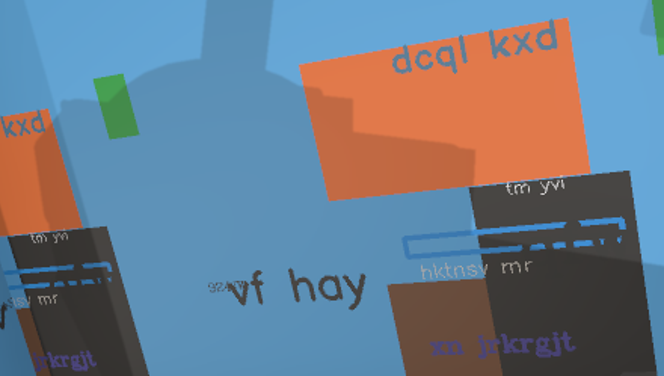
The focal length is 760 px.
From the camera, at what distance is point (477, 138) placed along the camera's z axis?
22.3 centimetres

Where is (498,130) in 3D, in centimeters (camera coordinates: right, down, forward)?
(4.9, -1.7, 22.0)

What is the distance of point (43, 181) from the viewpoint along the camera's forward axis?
28.1 cm

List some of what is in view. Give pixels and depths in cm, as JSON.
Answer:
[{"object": "tray", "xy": [346, 120], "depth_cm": 23.5}]

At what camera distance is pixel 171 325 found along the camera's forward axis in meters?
0.283

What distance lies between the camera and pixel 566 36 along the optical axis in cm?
20.6

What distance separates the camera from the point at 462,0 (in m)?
0.212

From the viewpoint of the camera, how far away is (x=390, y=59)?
224 millimetres

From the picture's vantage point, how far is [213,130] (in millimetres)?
251

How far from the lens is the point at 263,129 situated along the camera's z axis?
24.5cm
